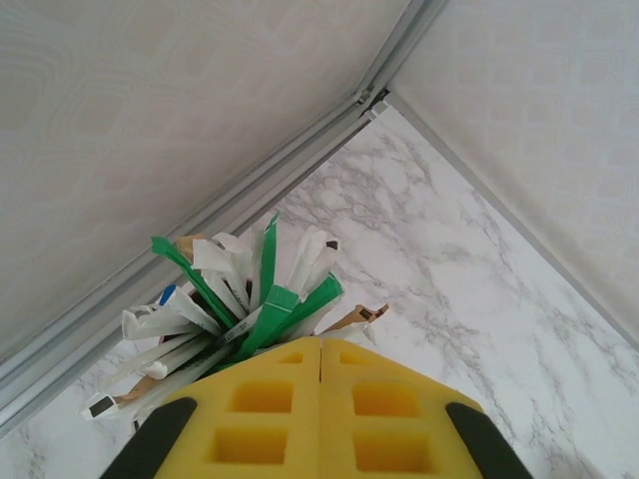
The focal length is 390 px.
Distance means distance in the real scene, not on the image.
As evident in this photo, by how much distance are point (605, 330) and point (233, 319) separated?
561 millimetres

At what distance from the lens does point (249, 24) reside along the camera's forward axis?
236 millimetres

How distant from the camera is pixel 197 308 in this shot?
0.753 ft

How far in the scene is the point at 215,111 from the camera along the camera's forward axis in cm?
29.5

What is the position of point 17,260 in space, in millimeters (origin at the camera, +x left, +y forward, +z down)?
(188, 242, 14)

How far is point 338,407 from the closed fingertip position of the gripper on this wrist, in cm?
3.2

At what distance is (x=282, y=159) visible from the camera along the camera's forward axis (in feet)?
1.682

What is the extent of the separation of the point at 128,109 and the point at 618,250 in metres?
0.592

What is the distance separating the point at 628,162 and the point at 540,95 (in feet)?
0.401

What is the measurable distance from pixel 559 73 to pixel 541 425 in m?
0.418

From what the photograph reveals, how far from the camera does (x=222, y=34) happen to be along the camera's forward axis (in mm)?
222

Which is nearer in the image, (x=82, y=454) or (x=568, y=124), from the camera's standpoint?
(x=82, y=454)

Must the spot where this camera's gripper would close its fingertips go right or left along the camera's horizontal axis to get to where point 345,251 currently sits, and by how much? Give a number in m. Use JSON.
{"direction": "right", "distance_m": 0.032}

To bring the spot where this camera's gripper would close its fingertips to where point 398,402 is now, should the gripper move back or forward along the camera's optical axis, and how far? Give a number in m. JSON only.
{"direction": "back", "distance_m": 0.024}

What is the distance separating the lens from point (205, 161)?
363mm

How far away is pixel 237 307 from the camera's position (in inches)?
10.15

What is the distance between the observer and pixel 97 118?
0.642 feet

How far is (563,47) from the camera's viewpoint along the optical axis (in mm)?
411

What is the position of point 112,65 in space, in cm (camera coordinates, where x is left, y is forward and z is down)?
(9.3, 17.6, -7.8)

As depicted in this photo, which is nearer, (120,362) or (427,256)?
(120,362)

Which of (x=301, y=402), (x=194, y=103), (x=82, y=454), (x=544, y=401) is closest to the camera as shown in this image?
(x=301, y=402)

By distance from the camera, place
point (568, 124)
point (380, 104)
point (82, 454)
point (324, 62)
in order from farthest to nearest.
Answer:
point (380, 104), point (568, 124), point (324, 62), point (82, 454)

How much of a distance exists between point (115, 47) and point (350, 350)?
16.6 centimetres

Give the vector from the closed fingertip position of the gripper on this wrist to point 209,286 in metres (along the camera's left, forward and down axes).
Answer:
(0.065, 0.133, -0.001)

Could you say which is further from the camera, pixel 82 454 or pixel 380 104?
pixel 380 104

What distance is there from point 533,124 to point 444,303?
250 mm

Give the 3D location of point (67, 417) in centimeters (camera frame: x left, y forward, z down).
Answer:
(21.7, 33.5, 15.6)
